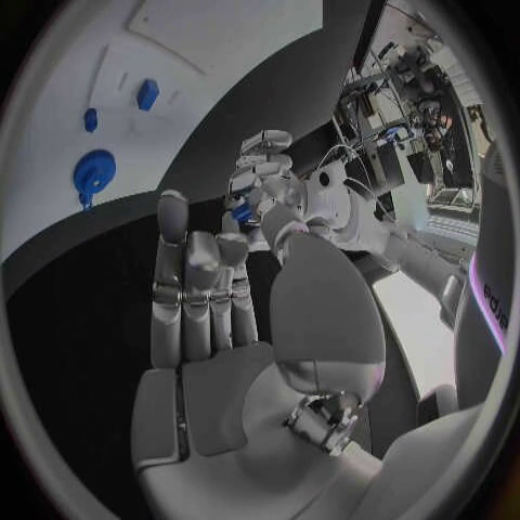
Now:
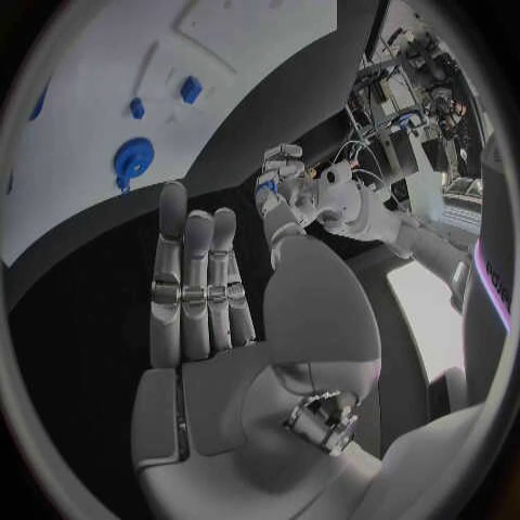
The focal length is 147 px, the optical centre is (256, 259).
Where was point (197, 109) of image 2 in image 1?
[162, 117]
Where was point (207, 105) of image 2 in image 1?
[172, 111]
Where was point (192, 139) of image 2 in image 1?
[159, 149]
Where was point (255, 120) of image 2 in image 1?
[232, 129]
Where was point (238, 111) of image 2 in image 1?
[212, 118]
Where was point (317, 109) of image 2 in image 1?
[303, 119]
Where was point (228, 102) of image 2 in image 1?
[197, 108]
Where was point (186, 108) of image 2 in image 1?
[147, 116]
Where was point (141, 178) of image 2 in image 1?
[104, 192]
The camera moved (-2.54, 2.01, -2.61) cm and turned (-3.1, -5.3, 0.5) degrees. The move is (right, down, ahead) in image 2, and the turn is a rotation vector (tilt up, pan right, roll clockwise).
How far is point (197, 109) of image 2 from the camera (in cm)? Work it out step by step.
In image 1: (162, 117)
Lens distortion: too large to triangulate
Estimated depth ≈ 15.4 cm
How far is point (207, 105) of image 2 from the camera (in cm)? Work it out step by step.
In image 1: (172, 111)
Lens distortion: too large to triangulate
Estimated depth ≈ 15.7 cm
